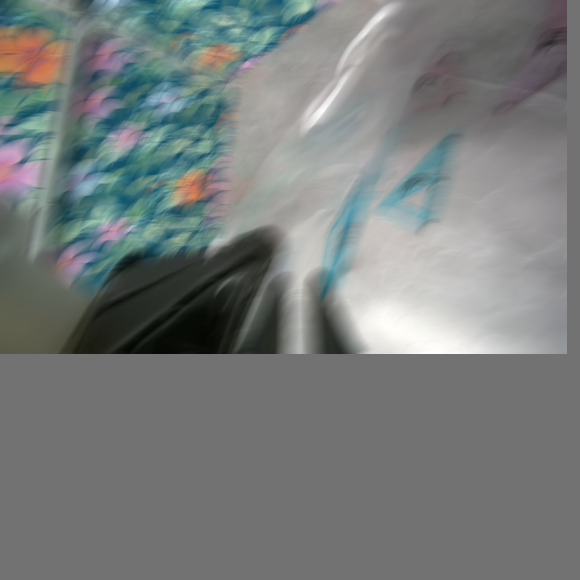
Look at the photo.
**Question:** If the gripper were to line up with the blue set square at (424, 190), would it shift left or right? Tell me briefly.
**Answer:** Right, no doubt.

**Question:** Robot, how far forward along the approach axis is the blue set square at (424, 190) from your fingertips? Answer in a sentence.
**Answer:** I'd say 149 millimeters.

